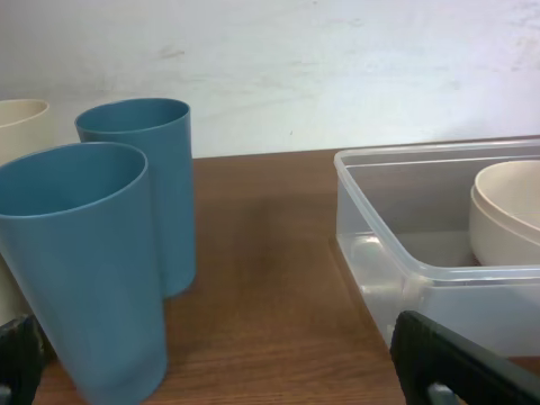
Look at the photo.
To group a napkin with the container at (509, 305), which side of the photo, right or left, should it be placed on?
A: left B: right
B
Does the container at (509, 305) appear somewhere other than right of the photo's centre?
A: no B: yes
A
